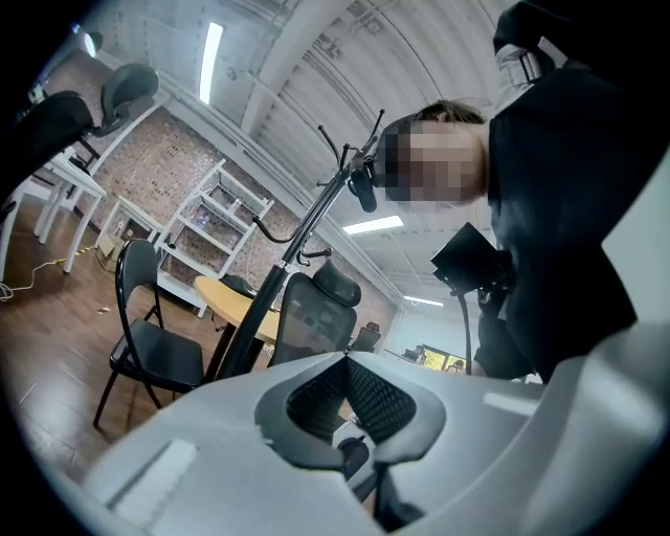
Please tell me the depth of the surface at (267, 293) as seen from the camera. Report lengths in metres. 0.37 m
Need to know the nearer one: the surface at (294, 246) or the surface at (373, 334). the surface at (294, 246)
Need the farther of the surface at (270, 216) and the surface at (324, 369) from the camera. the surface at (270, 216)
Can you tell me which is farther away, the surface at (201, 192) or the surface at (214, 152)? the surface at (214, 152)
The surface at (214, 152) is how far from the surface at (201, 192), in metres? 0.91 m
